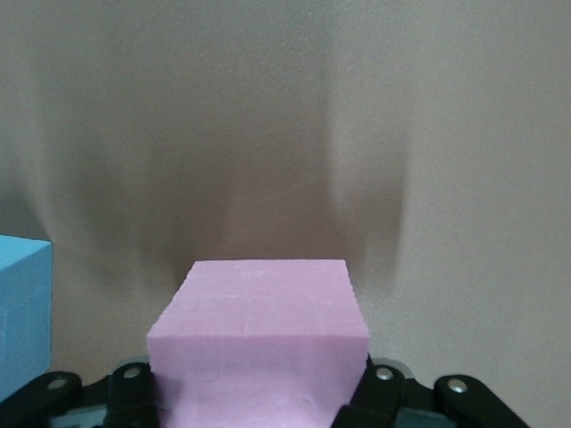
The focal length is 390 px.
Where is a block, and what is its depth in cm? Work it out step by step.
Location: (259, 344)
Edges: (148, 350), (367, 350)
Span in pixels = 367 - 148 = 219 px
Physical span ≈ 6.2 cm
Depth = focal length · physical span / span in pixels = 390 · 6.2 / 219 = 11.0 cm
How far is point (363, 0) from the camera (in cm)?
14.3
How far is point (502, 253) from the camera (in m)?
0.16
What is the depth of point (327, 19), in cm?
14.4
